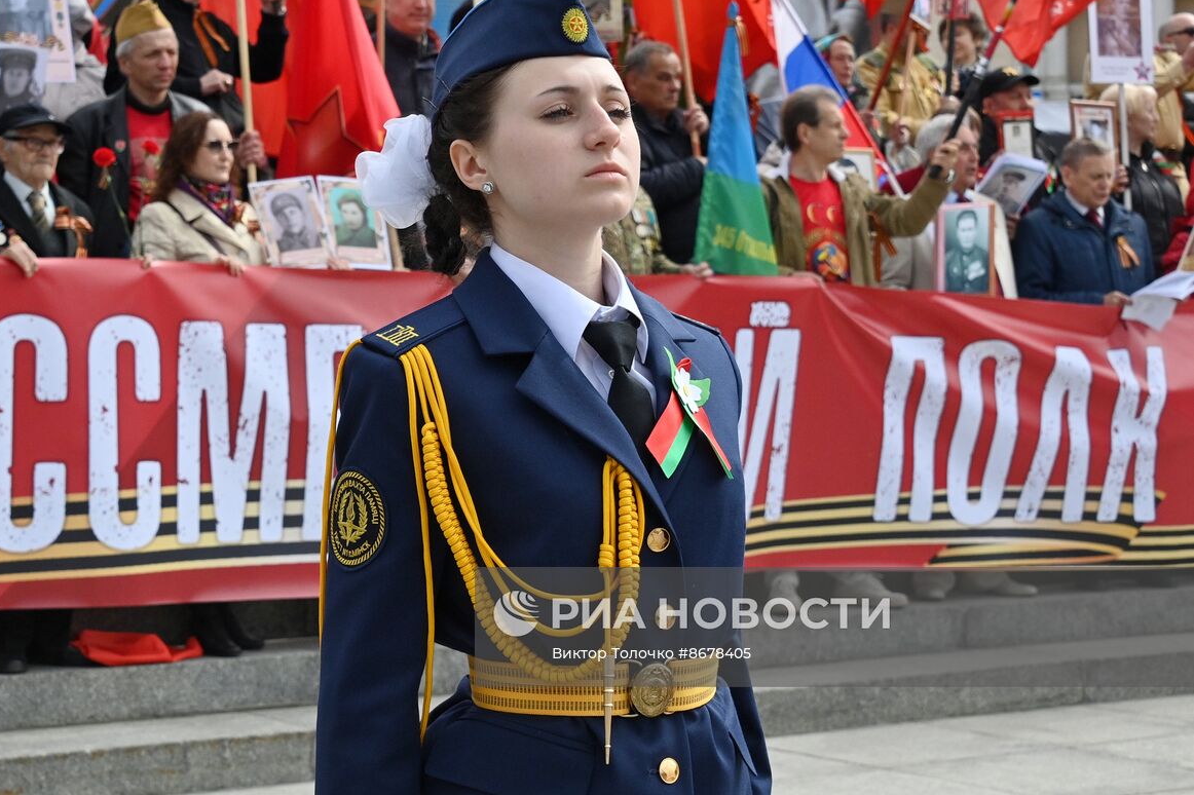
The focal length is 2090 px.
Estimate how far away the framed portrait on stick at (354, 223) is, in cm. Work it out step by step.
Opposite edges: (346, 177), (365, 269)
Actual size ≈ 34.8 cm
Size in pixels = sqrt((365 - 346)^2 + (269 - 177)^2) = 94 px
Depth = focal length * actual size / size in pixels = 2090 * 34.8 / 94 = 773.7 cm
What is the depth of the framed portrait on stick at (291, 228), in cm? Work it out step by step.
Opposite edges: (281, 178), (302, 268)
Actual size ≈ 33.5 cm
Size in pixels = sqrt((302 - 281)^2 + (268 - 178)^2) = 92 px
Depth = focal length * actual size / size in pixels = 2090 * 33.5 / 92 = 761.0 cm
